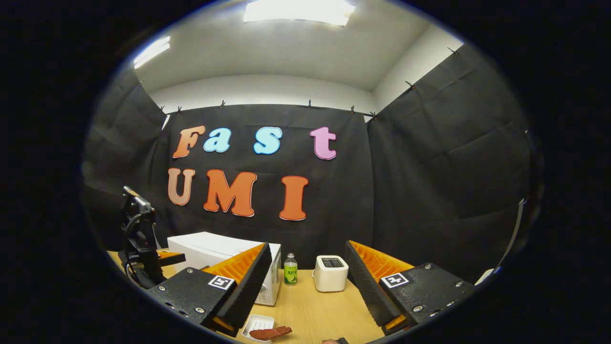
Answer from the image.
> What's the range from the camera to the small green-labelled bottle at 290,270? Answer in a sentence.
From the lens, the small green-labelled bottle at 290,270 is about 53.1cm away.
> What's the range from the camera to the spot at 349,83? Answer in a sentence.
From the lens, the spot at 349,83 is about 202.5cm away.
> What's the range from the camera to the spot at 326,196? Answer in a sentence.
From the lens, the spot at 326,196 is about 91.0cm away.
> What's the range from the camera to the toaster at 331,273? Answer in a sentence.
From the lens, the toaster at 331,273 is about 45.7cm away.
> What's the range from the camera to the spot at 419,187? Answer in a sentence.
From the lens, the spot at 419,187 is about 64.5cm away.
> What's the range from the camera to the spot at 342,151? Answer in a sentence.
From the lens, the spot at 342,151 is about 101.5cm away.
